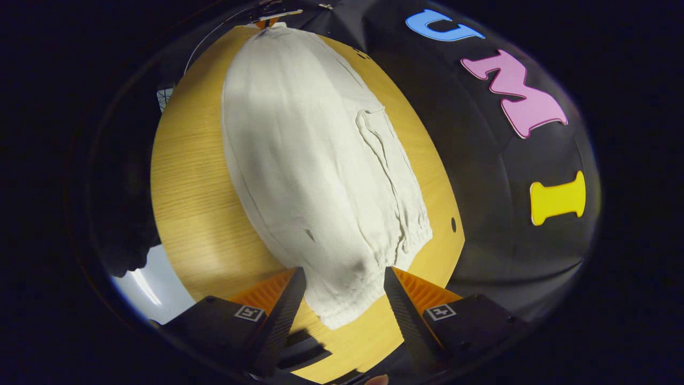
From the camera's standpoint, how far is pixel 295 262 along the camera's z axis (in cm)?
13.9

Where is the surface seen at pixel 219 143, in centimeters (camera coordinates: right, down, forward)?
(-11.0, -5.4, 11.7)

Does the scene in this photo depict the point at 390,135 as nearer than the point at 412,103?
Yes

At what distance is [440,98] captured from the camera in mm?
472

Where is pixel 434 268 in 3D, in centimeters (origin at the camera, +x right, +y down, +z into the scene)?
(20.4, 18.0, 31.1)

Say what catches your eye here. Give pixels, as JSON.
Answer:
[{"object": "wooden tabletop", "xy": [192, 203]}]

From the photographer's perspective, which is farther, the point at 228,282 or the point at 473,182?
the point at 473,182

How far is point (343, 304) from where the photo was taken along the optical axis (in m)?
0.145

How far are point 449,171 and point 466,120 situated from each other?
9.57 inches

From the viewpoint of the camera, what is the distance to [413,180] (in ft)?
1.041

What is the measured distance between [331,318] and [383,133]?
1.098 feet

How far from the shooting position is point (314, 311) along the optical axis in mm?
128

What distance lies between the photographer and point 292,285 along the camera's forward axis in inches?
4.06

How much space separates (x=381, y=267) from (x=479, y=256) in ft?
2.208

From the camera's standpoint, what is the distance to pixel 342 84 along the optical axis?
0.272 metres

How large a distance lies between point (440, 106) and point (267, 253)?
28.30 inches

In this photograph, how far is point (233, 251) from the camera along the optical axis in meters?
0.107

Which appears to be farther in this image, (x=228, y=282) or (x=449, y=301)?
(x=228, y=282)
